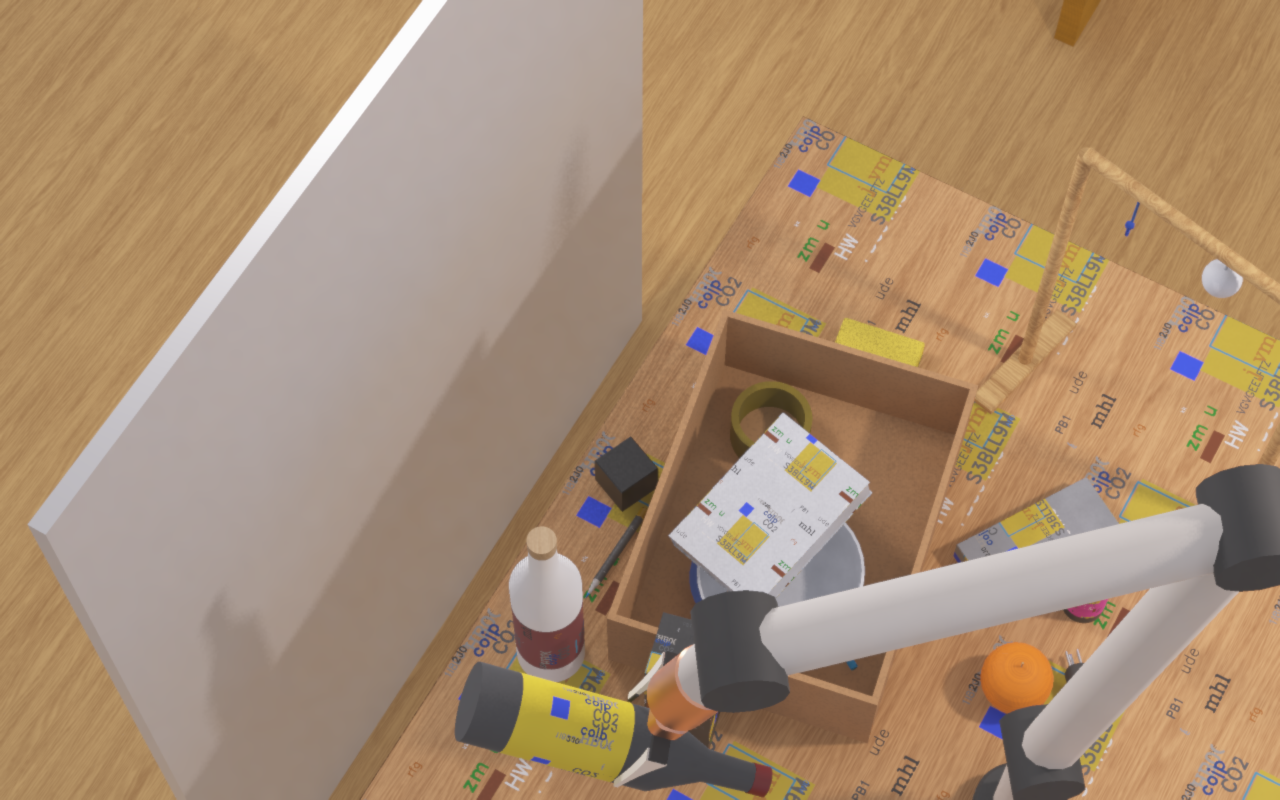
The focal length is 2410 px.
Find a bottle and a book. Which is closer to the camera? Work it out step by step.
Bottle: at (586, 733), depth ≈ 221.8 cm
Book: at (771, 511), depth ≈ 262.4 cm
Depths: 221.8 < 262.4
Closer: bottle
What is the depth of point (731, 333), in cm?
277.2
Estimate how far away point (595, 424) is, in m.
3.653
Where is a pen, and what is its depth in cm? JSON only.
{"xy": [618, 549], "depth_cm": 272.9}
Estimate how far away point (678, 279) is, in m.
3.770
